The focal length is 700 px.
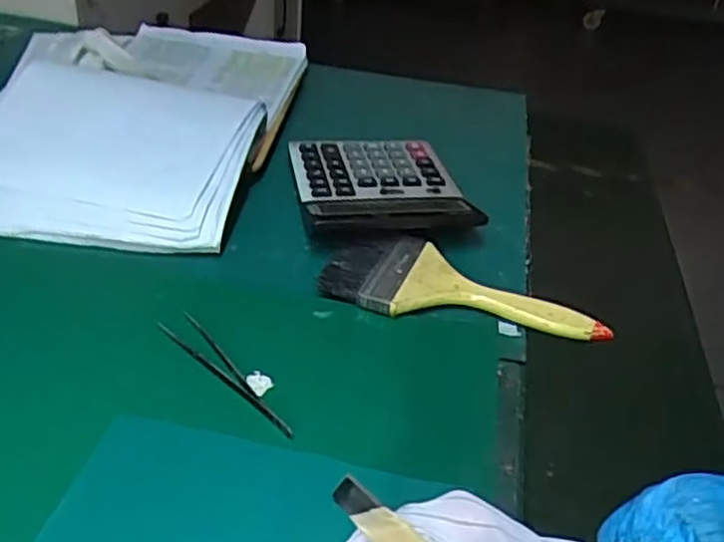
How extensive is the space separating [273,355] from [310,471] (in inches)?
3.61

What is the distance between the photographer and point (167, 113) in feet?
2.014

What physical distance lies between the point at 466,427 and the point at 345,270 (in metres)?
0.155

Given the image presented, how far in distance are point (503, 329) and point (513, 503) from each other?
5.83 inches

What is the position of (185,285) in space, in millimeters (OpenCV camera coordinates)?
(-131, 11, 521)

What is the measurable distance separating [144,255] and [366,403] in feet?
0.750

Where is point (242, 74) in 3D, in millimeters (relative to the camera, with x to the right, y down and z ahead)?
(-140, -231, 824)

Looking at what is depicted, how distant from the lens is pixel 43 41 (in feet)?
2.869

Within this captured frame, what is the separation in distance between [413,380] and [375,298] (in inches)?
2.81

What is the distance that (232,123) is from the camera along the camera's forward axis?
621 mm

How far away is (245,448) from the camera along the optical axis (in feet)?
1.349

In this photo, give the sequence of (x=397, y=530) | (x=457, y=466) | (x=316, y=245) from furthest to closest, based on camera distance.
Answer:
(x=316, y=245), (x=457, y=466), (x=397, y=530)

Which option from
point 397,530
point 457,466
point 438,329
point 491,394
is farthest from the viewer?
point 438,329

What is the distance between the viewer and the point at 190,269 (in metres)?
0.545

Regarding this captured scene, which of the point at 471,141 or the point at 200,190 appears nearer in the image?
the point at 200,190

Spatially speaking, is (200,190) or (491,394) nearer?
(491,394)

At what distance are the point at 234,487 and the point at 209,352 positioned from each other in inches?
4.15

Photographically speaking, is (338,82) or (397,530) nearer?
(397,530)

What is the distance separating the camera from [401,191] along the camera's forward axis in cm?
62.8

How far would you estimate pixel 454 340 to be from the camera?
507 mm

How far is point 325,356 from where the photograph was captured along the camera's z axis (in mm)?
476

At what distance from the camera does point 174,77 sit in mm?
789

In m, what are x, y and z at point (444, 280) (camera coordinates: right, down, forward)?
(0.063, 0.007, 0.533)
